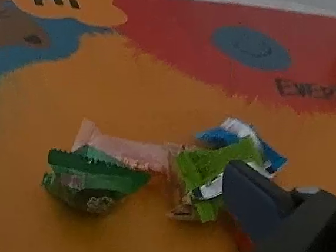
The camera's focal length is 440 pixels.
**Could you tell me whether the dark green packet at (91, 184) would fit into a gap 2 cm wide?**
no

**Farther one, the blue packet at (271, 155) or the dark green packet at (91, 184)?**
blue packet

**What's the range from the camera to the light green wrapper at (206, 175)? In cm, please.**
24.8

